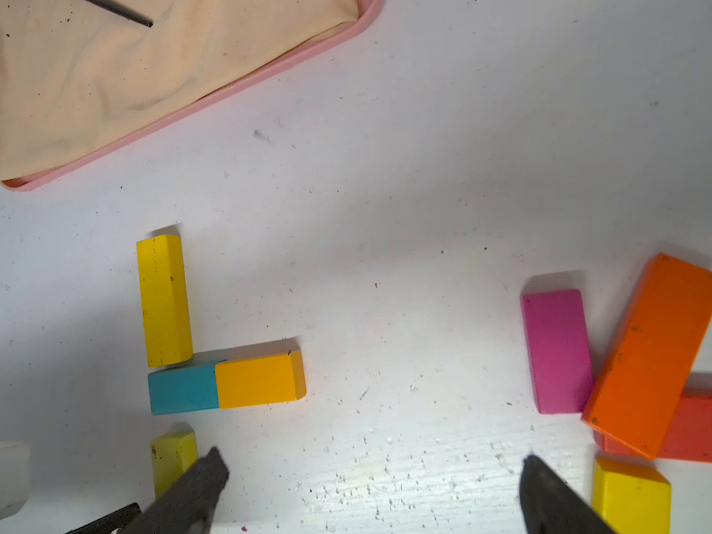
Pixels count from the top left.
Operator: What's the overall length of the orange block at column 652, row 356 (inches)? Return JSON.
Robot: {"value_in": 3.5}
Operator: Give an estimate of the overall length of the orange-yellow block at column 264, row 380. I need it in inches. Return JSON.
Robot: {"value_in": 2.4}
